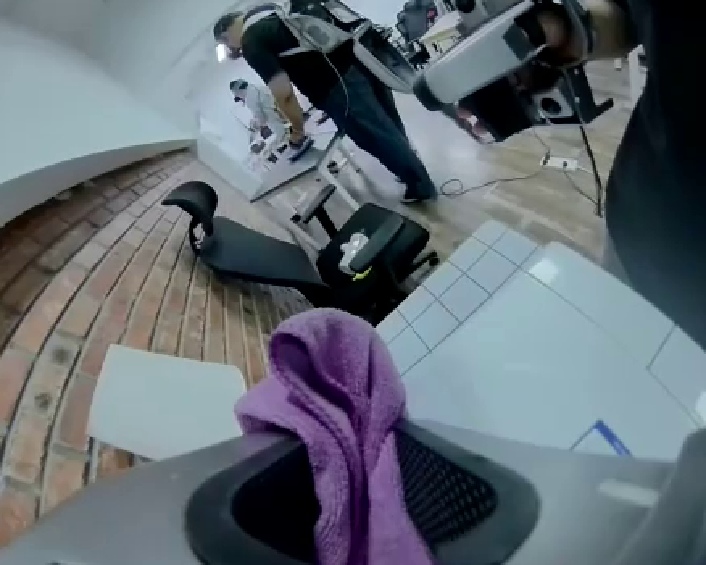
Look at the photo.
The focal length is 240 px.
### Please tell me whether the spot at x=377, y=181 or the cloth at x=334, y=381 is farther from the camera.
The spot at x=377, y=181.

### I want to know how far the spot at x=369, y=199 is from the camera.
2.11 m.

### quick q: the spot at x=202, y=162 farther from cam than the spot at x=529, y=249? (yes/no)
Yes.

